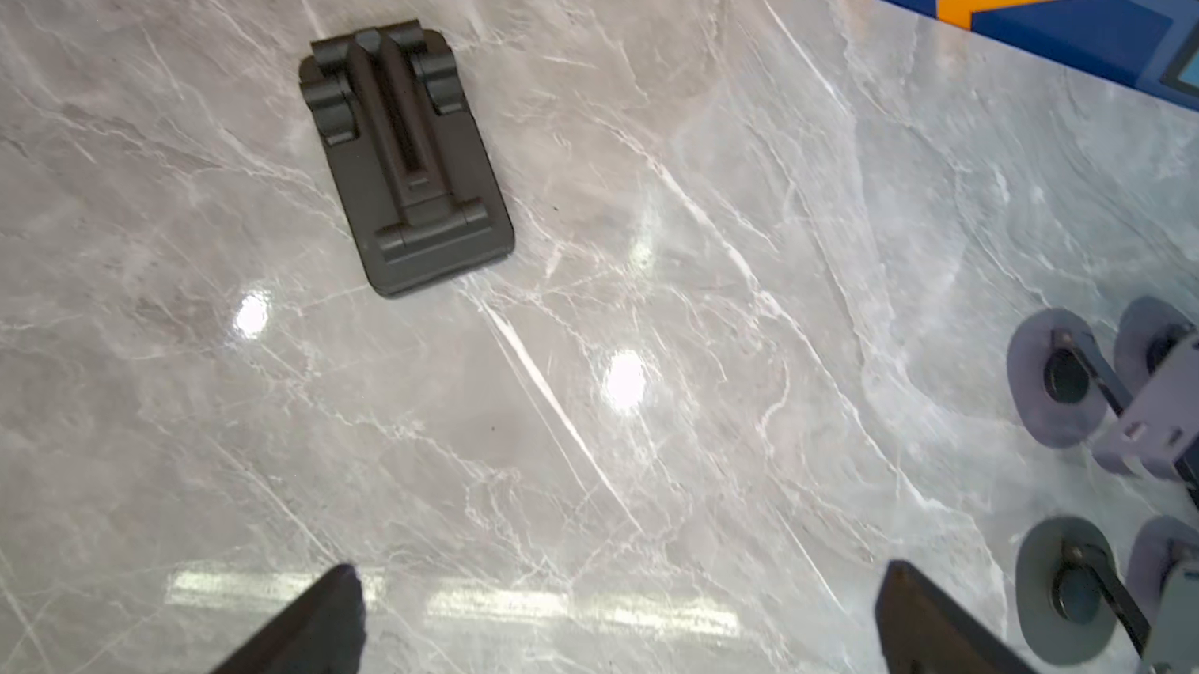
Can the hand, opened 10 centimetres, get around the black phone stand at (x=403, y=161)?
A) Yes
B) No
A)
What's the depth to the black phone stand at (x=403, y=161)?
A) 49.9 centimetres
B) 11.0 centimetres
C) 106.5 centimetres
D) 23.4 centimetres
D)
